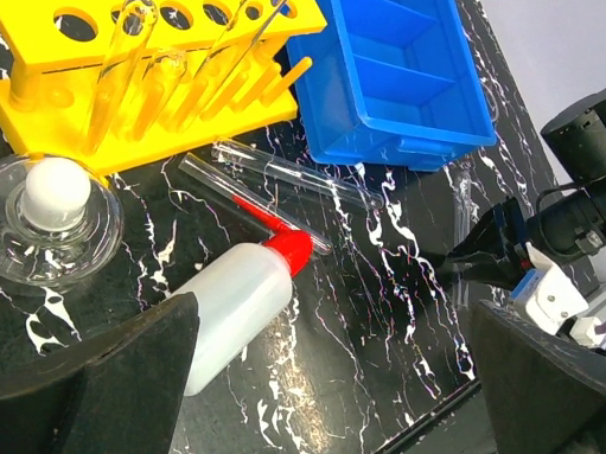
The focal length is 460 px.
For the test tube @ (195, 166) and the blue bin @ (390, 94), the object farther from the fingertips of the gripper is the blue bin.
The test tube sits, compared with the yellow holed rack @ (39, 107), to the right in the photo.
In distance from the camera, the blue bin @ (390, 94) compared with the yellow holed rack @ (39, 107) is farther.
